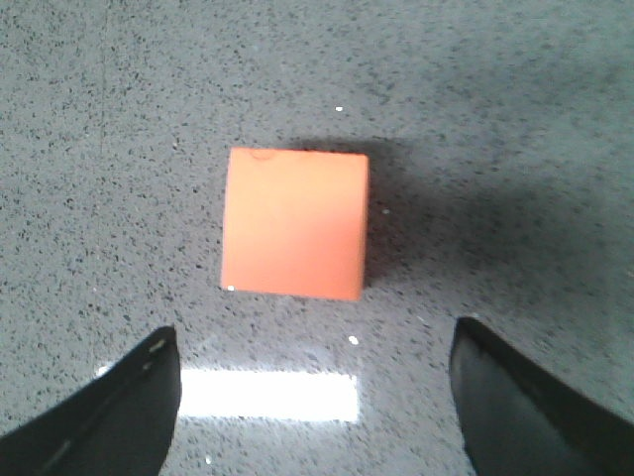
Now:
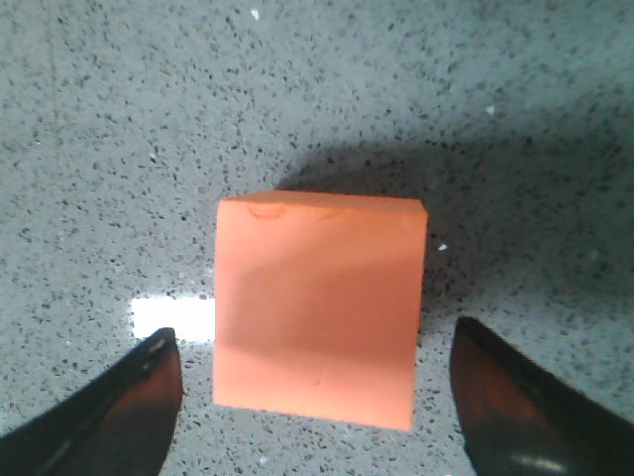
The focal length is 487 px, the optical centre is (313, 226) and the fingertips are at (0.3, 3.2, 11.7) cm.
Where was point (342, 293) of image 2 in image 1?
[312, 208]
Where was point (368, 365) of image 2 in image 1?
[329, 256]
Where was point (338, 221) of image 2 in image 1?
[309, 161]
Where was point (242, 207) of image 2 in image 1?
[246, 152]
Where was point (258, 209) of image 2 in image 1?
[257, 153]
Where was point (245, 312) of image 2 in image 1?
[246, 222]
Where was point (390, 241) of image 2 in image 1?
[344, 174]
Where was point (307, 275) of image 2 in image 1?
[288, 196]
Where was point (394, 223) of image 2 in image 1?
[346, 162]
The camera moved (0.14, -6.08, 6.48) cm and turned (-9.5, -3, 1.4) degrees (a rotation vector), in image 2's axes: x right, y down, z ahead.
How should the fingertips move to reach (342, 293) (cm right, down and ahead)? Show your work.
Match in image 1: (312, 208)
Lens distortion: small
Without the rotation = (312, 208) rotated by (9.5, 3, -1.4) degrees = (336, 126)
Shift in y = 126 − 293 = -167 px
Pixels from centre = 126 − 226 = -100 px
Depth = (focal length × move down − pixels from centre × move ahead) / shift = (487 × (-6.08) − (-100) × 6.48) / (-167) = (-2960.96 − (-648)) / (-167) = -2312.96 / (-167) = 13.9 cm
Right of the camera = (x − centre x) × depth / focal length = (342 − 313) × 13.9 / 487 = 0.8 cm
Down from the camera = (y − centre y) × depth / focal length = (293 − 226) × 13.9 / 487 = 1.9 cm
Offset = (right, down, depth) − fingertips = (0.8, 1.9, 13.9) − (0.3, 3.2, 11.7) = (0.5, -1.3, 2.2) cm
Between the fingers? no
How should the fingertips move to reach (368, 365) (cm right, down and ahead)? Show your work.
Match in image 1: (329, 256)
Lens distortion: small
Without the rotation = (329, 256) rotated by (9.5, 3, -1.4) degrees = (354, 174)
Shift in y = 174 − 365 = -191 px
Pixels from centre = 174 − 226 = -52 px
Depth = (focal length × move down − pixels from centre × move ahead) / shift = (487 × (-6.08) − (-52) × 6.48) / (-191) = (-2960.96 − (-336.96)) / (-191) = -2624 / (-191) = 13.7 cm
Right of the camera = (x − centre x) × depth / focal length = (368 − 313) × 13.7 / 487 = 1.5 cm
Down from the camera = (y − centre y) × depth / focal length = (365 − 226) × 13.7 / 487 = 3.9 cm
Offset = (right, down, depth) − fingertips = (1.5, 3.9, 13.7) − (0.3, 3.2, 11.7) = (1.2, 0.7, 2.0) cm
Between the fingers? no
